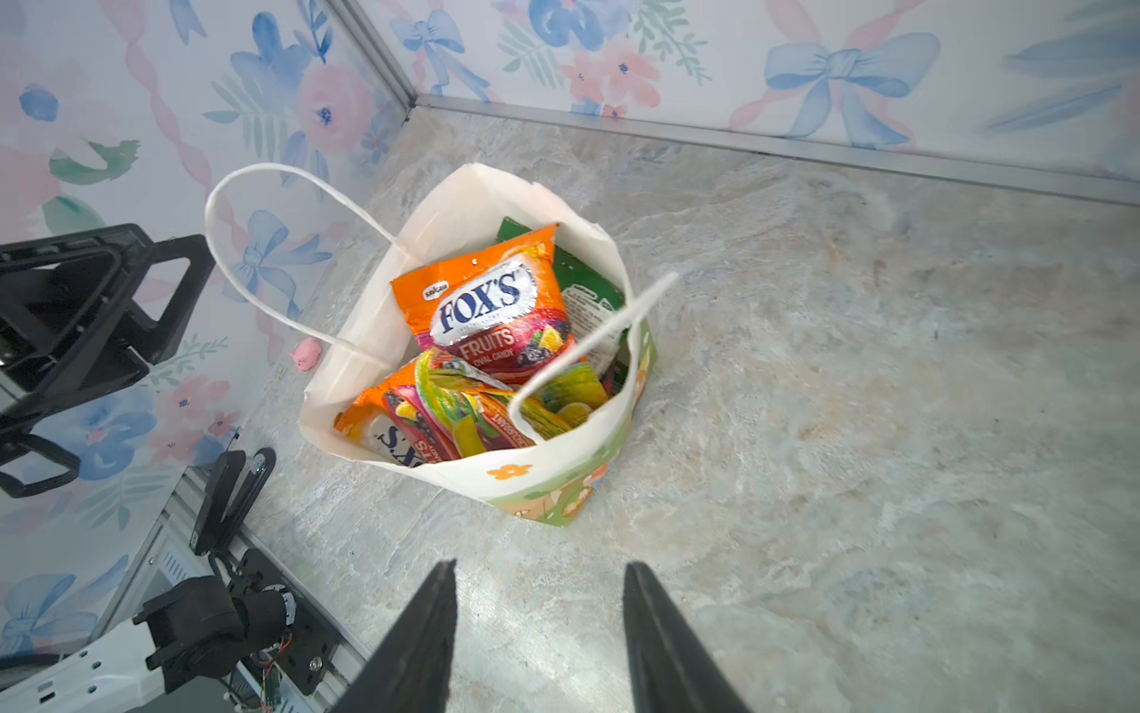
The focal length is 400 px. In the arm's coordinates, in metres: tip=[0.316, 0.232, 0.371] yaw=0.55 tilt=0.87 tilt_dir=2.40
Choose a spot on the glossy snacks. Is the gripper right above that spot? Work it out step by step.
Glossy snacks: pixel (488, 301)
Going straight down, the gripper lands at: (645, 531)
Gap right in the picture ≈ -0.073 m
Gap up in the picture ≈ 0.142 m
Picture right, in the arm's axes = (cos(yaw), sin(yaw)) = (cos(0.55), sin(0.55)) = (0.853, 0.523)
Picture up, in the arm's axes = (-sin(yaw), cos(yaw)) = (-0.523, 0.853)
Move = gap right × picture right + gap up × picture up = -0.073 × (0.853, 0.523) + 0.142 × (-0.523, 0.853) = (-0.137, 0.083) m
Target = tip + move = (0.316, 0.232) + (-0.137, 0.083) = (0.179, 0.315) m
Length of the move = √((-0.137)² + 0.083²) = 0.160 m
Lined up (within 0.02 m)? 0.160 ≥ 0.02, so no
